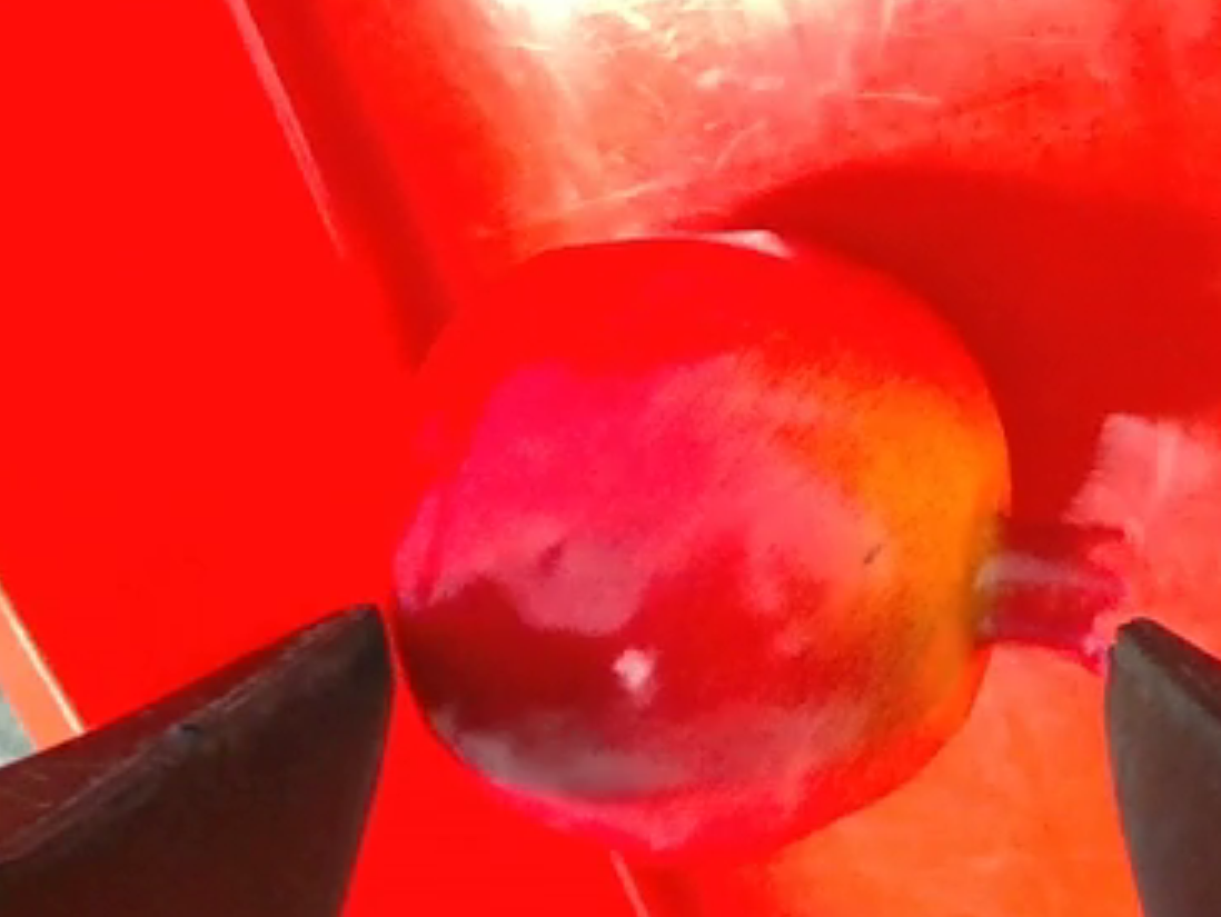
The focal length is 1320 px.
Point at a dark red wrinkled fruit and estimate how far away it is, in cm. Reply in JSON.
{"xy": [708, 491], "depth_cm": 13.1}
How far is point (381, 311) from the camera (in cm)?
21.1
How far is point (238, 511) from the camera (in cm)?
18.8
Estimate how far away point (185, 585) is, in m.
0.180
